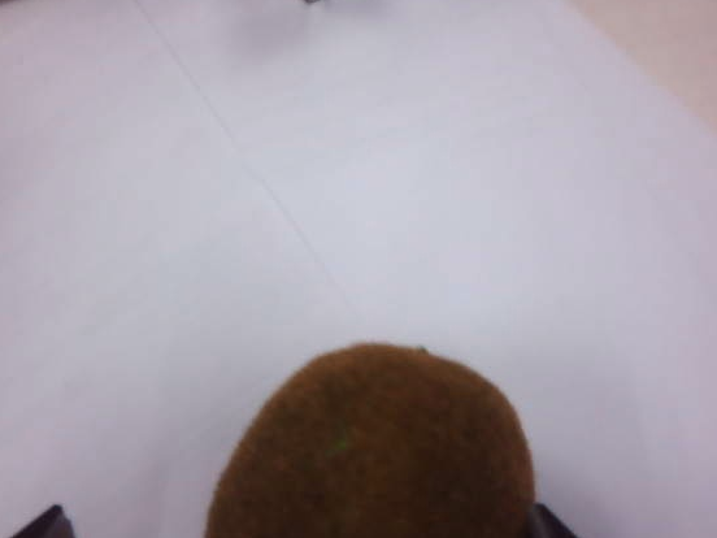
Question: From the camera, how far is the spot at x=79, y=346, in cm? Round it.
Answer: Around 19 centimeters.

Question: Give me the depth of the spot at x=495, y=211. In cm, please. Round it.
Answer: Around 18 centimeters.

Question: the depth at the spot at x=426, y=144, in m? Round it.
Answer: Around 0.20 meters.

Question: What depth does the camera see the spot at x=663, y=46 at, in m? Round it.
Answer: Around 0.19 meters.

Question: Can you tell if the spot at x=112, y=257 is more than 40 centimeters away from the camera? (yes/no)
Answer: No.

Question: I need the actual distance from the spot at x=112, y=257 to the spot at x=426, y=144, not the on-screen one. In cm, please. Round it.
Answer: Around 11 centimeters.

